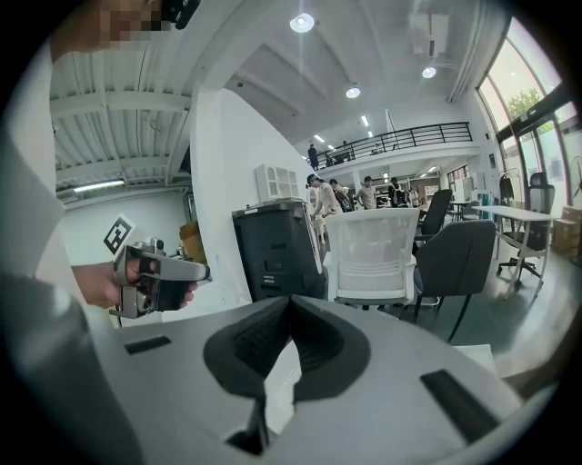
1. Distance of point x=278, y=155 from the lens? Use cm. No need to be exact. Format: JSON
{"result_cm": 286}
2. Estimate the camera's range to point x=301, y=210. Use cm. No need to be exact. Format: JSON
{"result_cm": 110}
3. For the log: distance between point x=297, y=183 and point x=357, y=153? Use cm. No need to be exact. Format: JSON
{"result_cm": 375}
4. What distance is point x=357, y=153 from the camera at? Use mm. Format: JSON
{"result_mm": 4949}
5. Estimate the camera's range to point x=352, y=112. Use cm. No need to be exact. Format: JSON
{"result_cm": 398}
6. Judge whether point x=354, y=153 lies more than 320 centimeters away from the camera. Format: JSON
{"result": true}
